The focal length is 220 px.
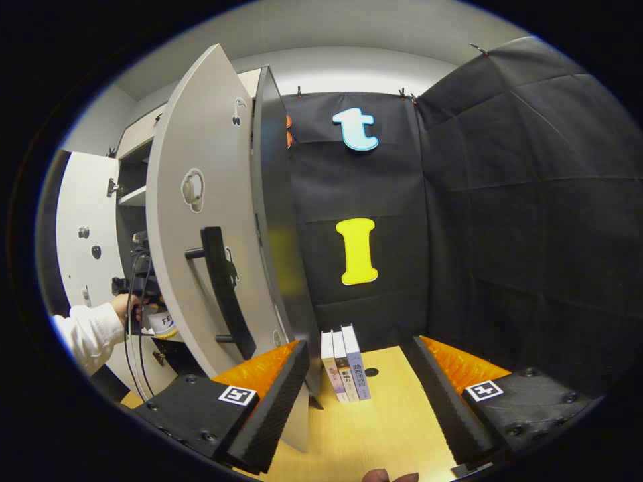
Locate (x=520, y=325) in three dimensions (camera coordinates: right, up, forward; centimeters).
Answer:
(62.7, -31.5, 41.4)

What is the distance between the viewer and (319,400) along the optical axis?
1.641ft

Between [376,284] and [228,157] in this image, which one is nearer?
[228,157]

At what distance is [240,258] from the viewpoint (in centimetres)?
29.1

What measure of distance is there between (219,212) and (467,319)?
966 mm

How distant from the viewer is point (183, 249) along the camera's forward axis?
0.544 feet

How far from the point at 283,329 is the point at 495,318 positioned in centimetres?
72.5

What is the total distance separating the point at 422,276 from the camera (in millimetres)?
970

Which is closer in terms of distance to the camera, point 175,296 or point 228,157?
point 175,296

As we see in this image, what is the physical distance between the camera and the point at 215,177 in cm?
24.0

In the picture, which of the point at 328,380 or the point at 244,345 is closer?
the point at 244,345

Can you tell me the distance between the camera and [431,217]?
940mm

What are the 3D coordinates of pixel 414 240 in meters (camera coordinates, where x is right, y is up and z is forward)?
(0.447, 0.003, 0.963)

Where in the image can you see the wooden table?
(362, 428)

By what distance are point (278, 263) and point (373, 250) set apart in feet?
2.06

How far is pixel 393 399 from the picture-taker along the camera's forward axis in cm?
43.9

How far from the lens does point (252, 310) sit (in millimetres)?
290
